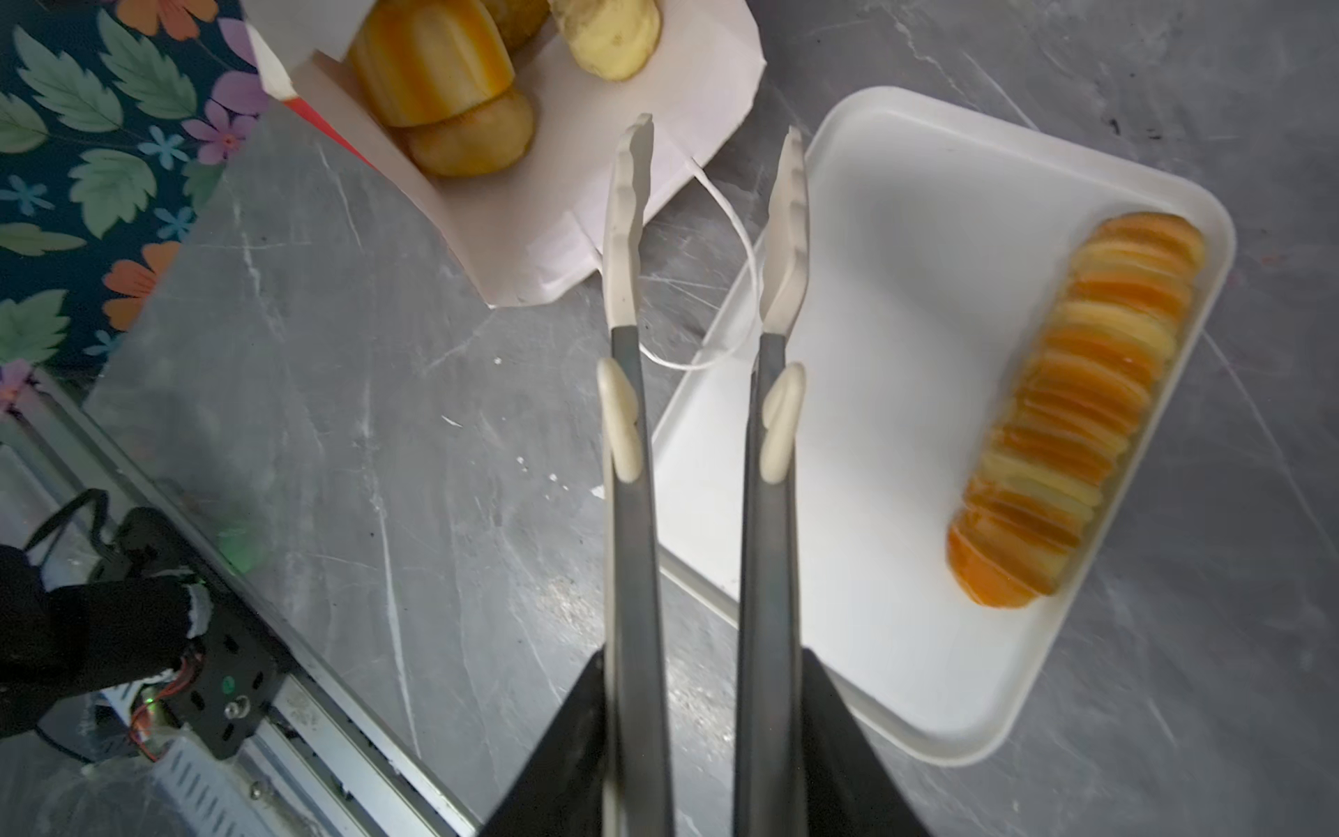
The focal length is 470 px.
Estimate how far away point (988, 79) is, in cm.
29.2
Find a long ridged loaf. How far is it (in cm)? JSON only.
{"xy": [1079, 405], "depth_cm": 21.8}
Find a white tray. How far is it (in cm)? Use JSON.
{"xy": [905, 363], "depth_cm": 26.8}
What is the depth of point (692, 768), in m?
0.258
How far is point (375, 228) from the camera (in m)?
0.384
